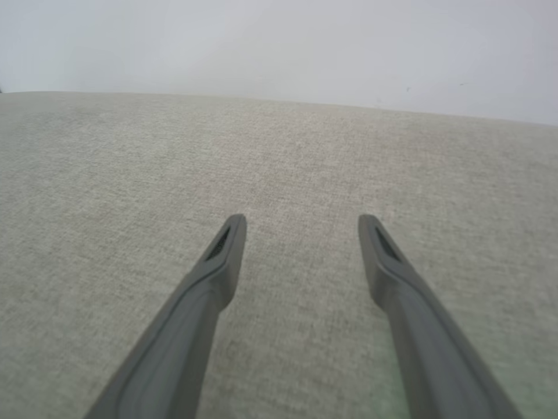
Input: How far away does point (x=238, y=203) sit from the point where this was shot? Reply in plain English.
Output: The depth of point (x=238, y=203) is 0.147 meters.
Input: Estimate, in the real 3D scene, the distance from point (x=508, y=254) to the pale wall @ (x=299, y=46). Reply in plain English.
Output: A string stretched from point (x=508, y=254) to the pale wall @ (x=299, y=46) would measure 0.394 meters.
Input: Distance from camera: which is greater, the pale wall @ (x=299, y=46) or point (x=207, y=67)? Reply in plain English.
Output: For the pale wall @ (x=299, y=46) versus point (x=207, y=67), the deeper object is point (x=207, y=67).
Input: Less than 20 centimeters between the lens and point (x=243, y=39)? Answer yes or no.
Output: No.
